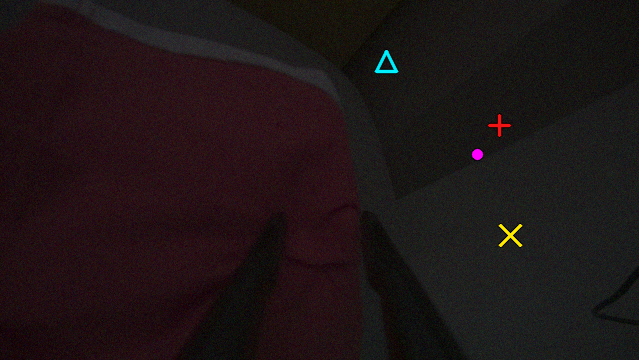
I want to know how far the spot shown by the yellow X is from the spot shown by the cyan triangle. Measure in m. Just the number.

0.370

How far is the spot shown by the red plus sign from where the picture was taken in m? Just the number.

0.380

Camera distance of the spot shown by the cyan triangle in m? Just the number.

0.388

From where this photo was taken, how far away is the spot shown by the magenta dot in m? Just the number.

0.459

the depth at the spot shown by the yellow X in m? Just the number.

0.430

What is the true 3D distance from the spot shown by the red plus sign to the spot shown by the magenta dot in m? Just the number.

0.086

